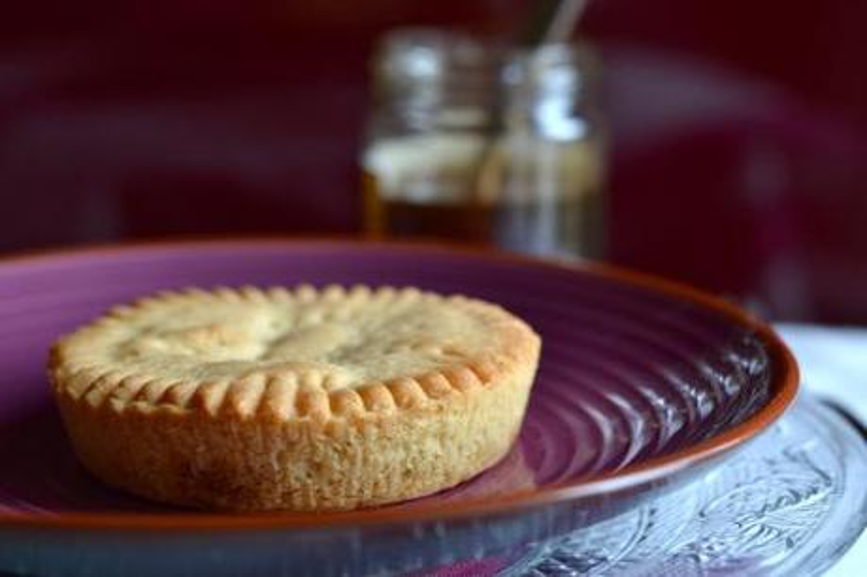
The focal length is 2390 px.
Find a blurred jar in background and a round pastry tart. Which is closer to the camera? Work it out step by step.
Blurred jar in background: pixel (485, 146), depth ≈ 67.3 cm
Round pastry tart: pixel (294, 396), depth ≈ 48.9 cm
Comparison: 48.9 < 67.3
Closer: round pastry tart
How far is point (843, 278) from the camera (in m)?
0.78
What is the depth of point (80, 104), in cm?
76.1
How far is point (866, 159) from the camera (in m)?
0.76
